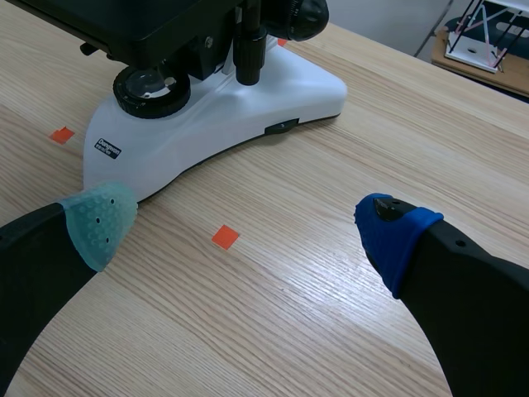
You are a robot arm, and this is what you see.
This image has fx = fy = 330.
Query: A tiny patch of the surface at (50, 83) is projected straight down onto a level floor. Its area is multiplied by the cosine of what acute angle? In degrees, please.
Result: 0
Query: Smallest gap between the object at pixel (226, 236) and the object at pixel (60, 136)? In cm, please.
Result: 19.6
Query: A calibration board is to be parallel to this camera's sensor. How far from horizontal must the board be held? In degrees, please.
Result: 32
